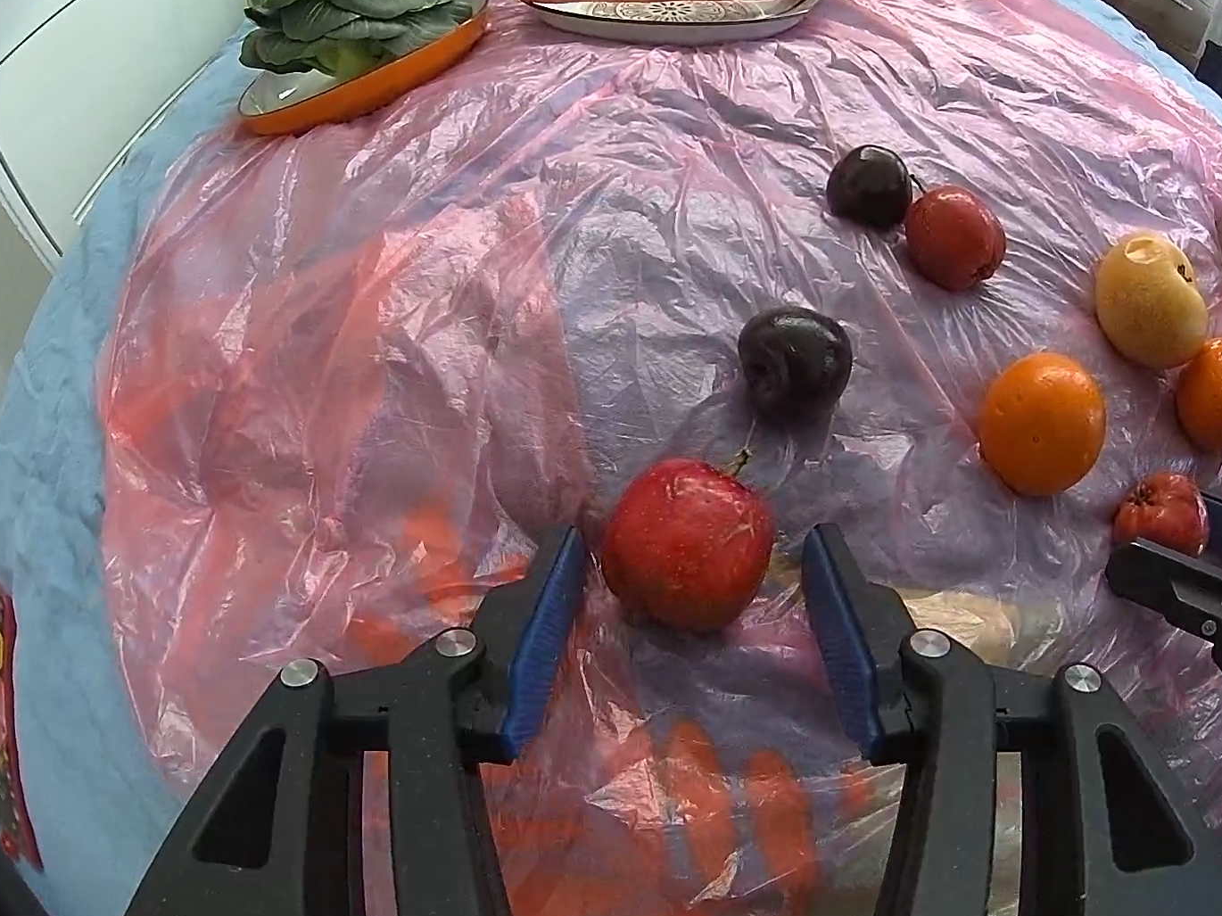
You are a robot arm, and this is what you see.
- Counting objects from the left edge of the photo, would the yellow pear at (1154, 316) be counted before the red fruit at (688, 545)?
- no
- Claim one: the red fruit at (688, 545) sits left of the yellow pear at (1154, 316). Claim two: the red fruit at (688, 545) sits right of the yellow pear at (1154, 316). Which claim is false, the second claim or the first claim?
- the second claim
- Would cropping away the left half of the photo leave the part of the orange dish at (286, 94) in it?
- no
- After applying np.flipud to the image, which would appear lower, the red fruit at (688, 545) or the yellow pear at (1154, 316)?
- the yellow pear
